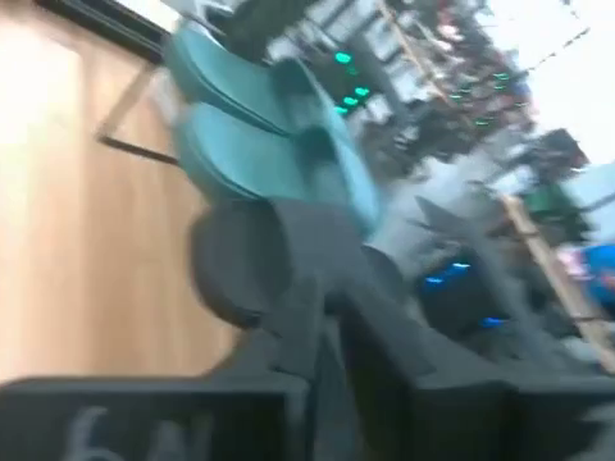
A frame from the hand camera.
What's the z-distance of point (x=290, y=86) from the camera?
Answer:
0.444 m
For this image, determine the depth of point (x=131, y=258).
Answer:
0.413 m
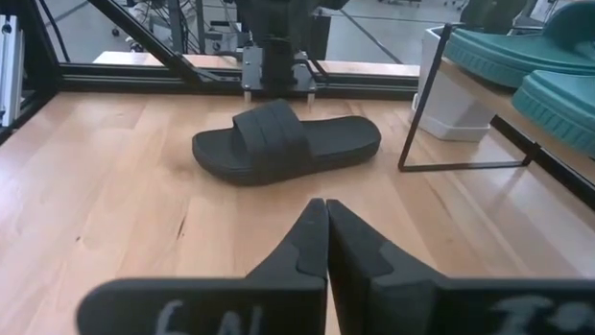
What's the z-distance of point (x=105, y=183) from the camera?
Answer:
0.339 m
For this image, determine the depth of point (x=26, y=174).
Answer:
0.340 m
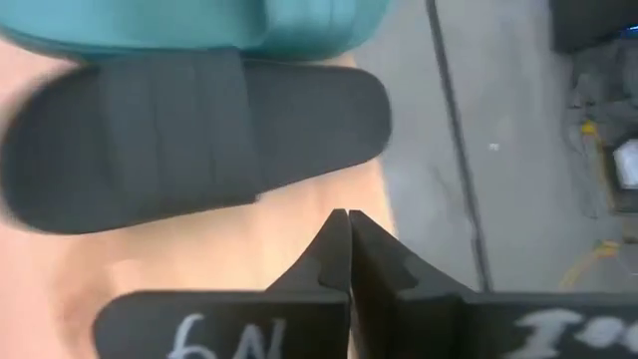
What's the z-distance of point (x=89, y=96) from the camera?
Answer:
0.165 m
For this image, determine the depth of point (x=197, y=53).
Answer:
0.170 m
